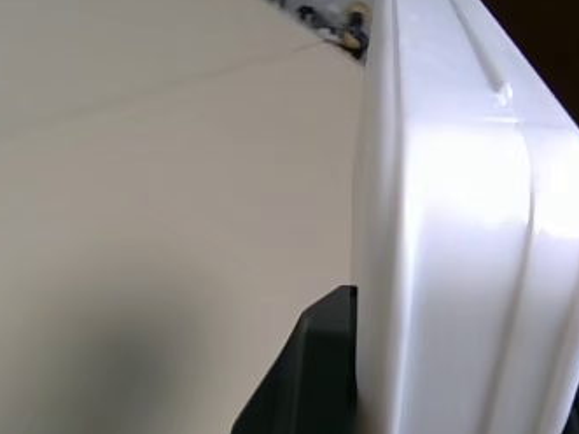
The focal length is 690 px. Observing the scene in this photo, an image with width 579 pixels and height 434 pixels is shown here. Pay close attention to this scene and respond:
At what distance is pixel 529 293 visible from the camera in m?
0.08

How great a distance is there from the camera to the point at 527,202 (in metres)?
0.07

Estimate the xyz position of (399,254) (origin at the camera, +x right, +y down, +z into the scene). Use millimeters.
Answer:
(12, 4, 76)

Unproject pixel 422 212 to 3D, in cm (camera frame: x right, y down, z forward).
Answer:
(1.5, 0.0, 7.5)

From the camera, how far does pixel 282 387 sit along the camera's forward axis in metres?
0.10

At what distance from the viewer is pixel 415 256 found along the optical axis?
0.08 metres

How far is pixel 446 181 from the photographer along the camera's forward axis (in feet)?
0.25

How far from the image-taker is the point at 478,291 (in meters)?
0.08

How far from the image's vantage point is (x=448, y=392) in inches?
3.23

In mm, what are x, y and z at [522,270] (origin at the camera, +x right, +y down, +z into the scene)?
(26, 6, 75)

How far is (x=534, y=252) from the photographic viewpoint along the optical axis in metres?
0.07

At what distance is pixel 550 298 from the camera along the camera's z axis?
0.249 feet

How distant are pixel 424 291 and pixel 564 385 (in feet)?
0.07
